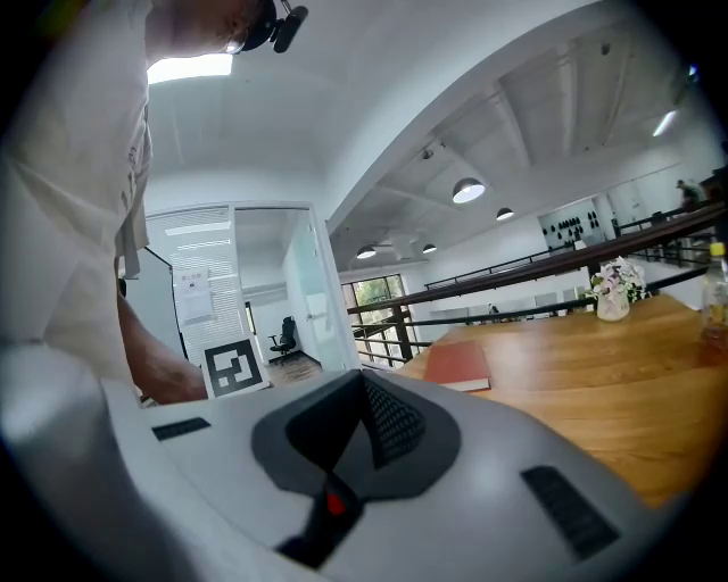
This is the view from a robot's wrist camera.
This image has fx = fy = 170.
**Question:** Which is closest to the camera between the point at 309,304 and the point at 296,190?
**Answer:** The point at 296,190.

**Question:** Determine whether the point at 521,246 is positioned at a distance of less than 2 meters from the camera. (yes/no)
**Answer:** No.

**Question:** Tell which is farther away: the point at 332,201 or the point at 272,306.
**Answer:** The point at 272,306.

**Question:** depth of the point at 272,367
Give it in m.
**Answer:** Roughly 3.54 meters.

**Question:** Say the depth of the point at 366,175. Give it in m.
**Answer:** Roughly 1.42 meters.

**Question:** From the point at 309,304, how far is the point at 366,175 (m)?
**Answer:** Roughly 1.83 meters.

